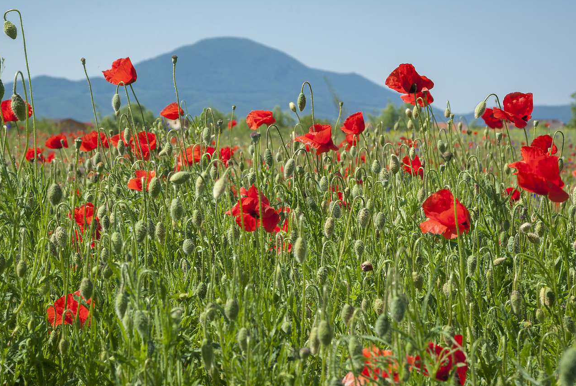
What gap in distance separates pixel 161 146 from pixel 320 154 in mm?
1085

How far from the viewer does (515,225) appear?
2381mm

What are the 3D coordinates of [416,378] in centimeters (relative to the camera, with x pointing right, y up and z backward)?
(35, -52, -143)

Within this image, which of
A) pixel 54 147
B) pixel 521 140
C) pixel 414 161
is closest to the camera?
pixel 414 161

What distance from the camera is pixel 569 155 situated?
317 inches

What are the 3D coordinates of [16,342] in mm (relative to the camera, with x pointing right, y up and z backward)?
(-859, -471, -1567)

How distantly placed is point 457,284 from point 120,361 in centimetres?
123

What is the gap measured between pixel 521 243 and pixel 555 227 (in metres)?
0.17

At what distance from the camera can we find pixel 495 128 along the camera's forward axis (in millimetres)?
2912

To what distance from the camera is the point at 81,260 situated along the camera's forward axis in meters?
2.07

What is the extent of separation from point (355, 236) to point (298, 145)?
0.72 meters

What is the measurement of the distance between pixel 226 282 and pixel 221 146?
12.1ft

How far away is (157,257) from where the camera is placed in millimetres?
2190

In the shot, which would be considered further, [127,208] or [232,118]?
[232,118]

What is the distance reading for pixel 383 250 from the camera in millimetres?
2357

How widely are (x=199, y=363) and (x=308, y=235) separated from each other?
882 mm

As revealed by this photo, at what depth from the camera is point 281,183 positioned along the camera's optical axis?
96.2 inches

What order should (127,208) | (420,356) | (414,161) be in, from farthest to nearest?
(414,161) → (127,208) → (420,356)

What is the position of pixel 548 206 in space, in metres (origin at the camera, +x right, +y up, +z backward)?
(1.03, -0.05, -2.06)

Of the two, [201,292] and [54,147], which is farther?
[54,147]

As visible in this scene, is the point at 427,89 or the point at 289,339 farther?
the point at 427,89

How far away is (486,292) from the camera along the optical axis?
6.59 ft

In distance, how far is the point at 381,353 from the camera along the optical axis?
1.37 meters
